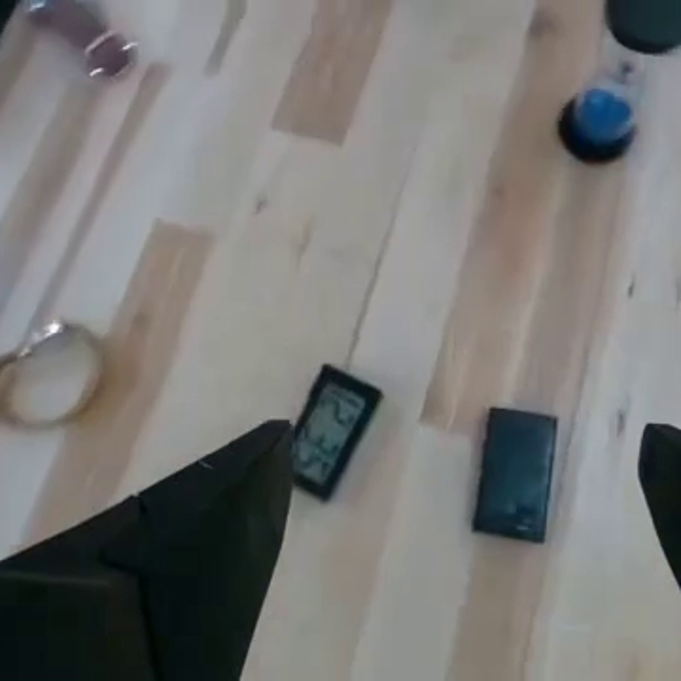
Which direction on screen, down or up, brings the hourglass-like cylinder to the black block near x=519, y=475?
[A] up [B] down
[B]

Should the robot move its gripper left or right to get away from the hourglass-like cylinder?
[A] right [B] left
[B]

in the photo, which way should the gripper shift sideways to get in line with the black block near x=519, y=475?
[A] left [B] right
[B]

